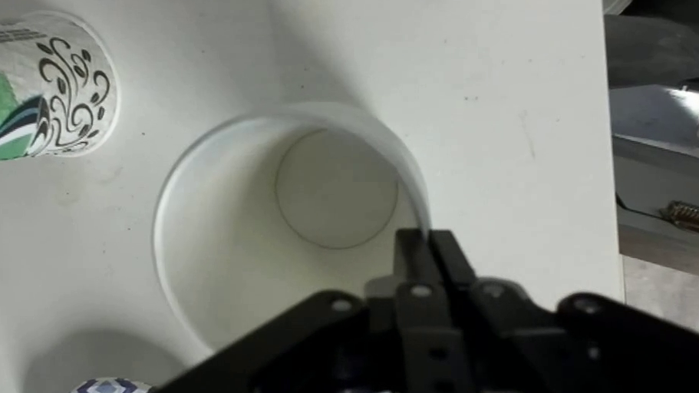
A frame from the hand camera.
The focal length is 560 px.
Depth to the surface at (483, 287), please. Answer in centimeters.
13.0 cm
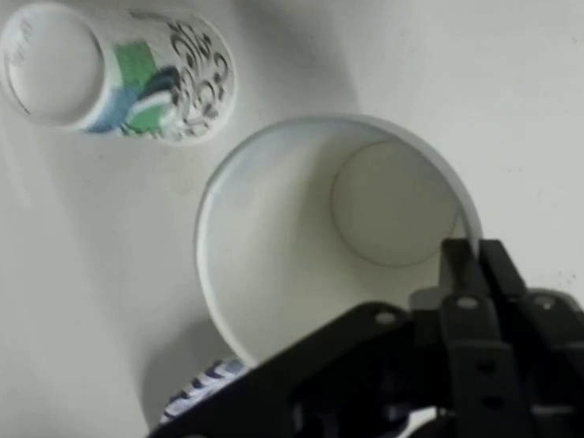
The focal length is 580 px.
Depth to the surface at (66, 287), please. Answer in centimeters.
45.6 cm
